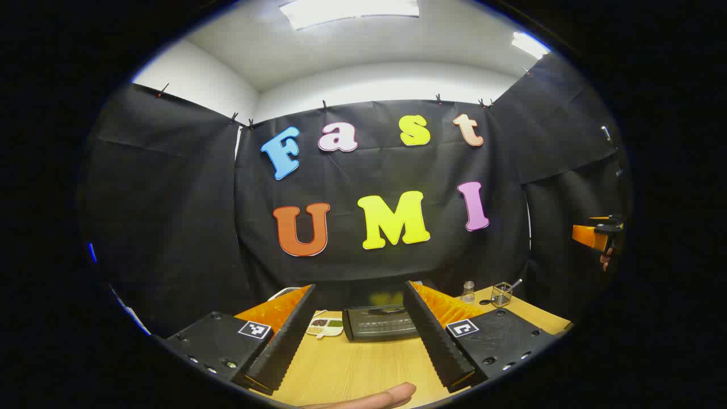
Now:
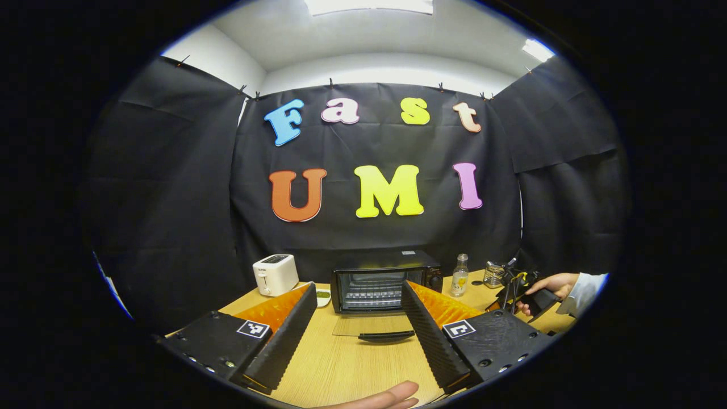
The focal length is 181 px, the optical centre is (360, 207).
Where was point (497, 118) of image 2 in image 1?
[499, 127]
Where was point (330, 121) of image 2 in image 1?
[328, 150]
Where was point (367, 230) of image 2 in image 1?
[375, 260]
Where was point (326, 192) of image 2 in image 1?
[331, 226]
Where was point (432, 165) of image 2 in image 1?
[436, 187]
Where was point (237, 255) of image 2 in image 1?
[251, 289]
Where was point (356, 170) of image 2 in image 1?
[360, 202]
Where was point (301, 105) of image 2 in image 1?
[297, 133]
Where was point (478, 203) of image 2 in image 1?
[485, 223]
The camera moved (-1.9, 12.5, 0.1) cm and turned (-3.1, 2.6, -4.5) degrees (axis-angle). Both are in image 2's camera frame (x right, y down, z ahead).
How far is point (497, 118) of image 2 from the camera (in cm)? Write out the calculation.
In image 1: (499, 127)
Lens distortion: too large to triangulate
Depth ≈ 79.5 cm
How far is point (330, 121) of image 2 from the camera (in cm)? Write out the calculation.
In image 1: (328, 150)
Lens distortion: too large to triangulate
Depth ≈ 90.1 cm
